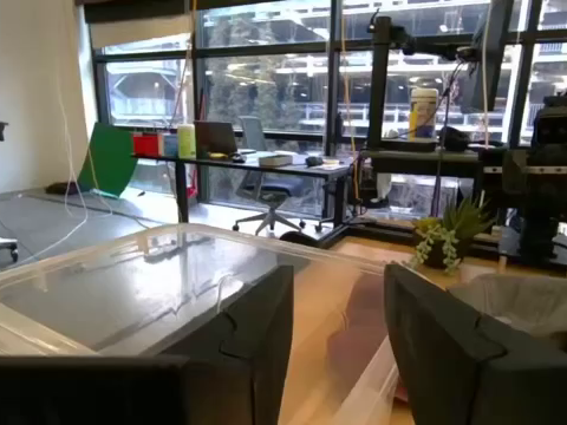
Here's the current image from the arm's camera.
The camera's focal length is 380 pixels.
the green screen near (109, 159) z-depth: 4446 millimeters
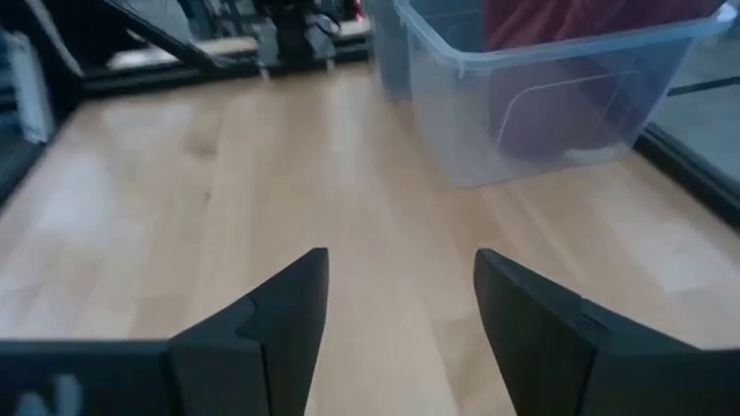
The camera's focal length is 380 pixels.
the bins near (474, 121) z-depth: 332 millimeters
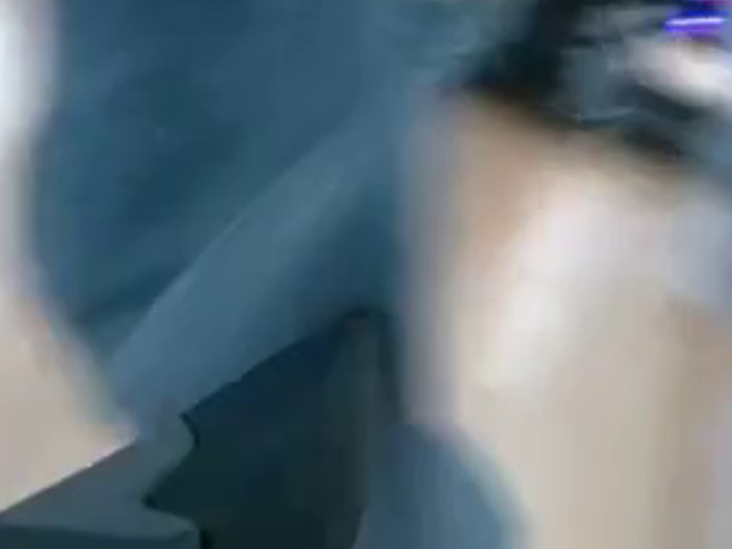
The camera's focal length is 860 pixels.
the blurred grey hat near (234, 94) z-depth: 120 millimeters
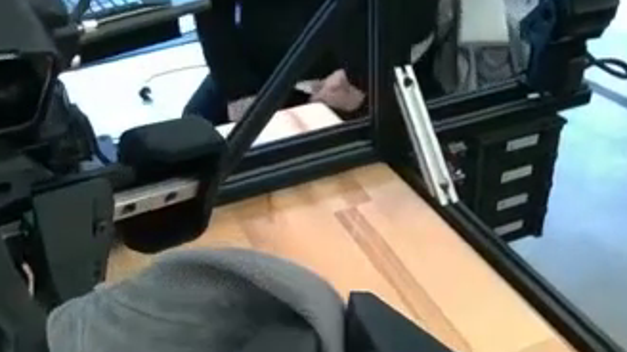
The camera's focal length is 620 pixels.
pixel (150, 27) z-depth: 1011 millimeters
